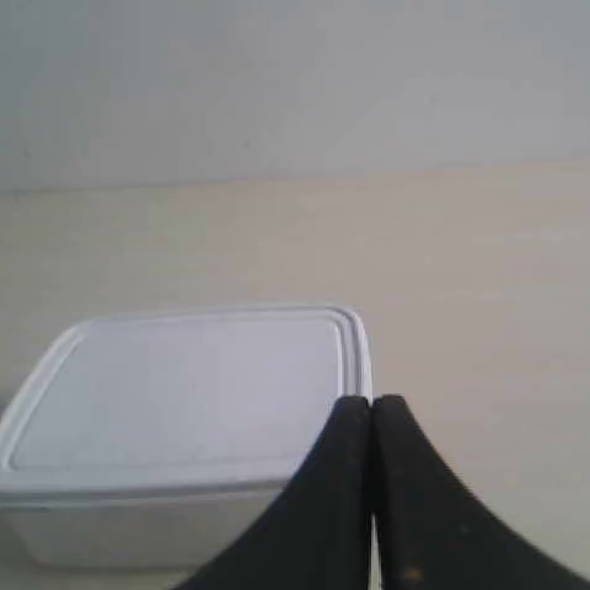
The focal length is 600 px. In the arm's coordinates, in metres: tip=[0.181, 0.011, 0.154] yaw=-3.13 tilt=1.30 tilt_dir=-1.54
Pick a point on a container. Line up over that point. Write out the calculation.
Container: at (153, 433)
Where the gripper would land: below the image
Error right in the image: about -0.110 m
Error up in the image: about 0.118 m
Image right, in the arm's axes = (cos(yaw), sin(yaw)) = (cos(-3.13), sin(-3.13)) = (-1.000, -0.012)
Image up, in the arm's axes = (-sin(yaw), cos(yaw)) = (0.012, -1.000)
Move = error right * image right + error up * image up = -0.110 * (-1.000, -0.012) + 0.118 * (0.012, -1.000) = (0.111, -0.117) m
New position = tip + move = (0.181, 0.011) + (0.111, -0.117) = (0.292, -0.106) m
Length of the move = sqrt(0.111^2 + (-0.117)^2) = 0.161 m
Lined up already (within 0.02 m)? 0.161 >= 0.02, so no
